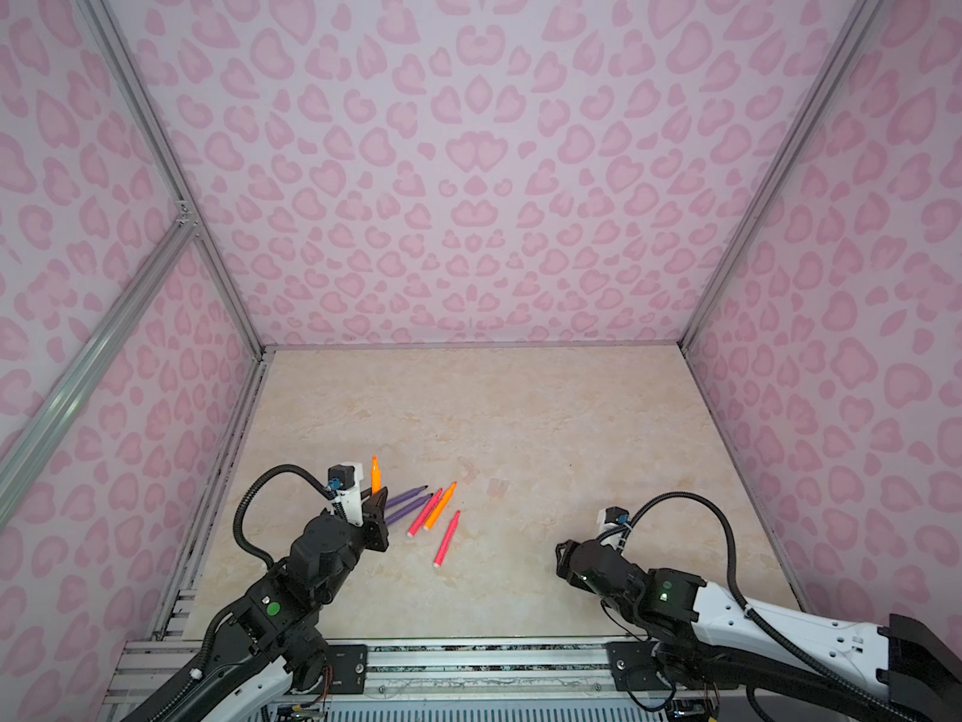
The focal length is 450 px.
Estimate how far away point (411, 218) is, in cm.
99.5
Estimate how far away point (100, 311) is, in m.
0.735
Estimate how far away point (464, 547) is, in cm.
88.5
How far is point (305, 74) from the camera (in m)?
0.787
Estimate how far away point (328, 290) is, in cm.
112.8
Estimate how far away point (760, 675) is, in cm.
56.5
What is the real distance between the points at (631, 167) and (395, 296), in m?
0.597
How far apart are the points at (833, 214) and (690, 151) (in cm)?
27.4
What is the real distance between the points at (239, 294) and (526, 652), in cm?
101.0
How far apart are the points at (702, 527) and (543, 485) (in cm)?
32.3
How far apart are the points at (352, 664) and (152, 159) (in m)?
0.978
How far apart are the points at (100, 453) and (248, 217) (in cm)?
54.9
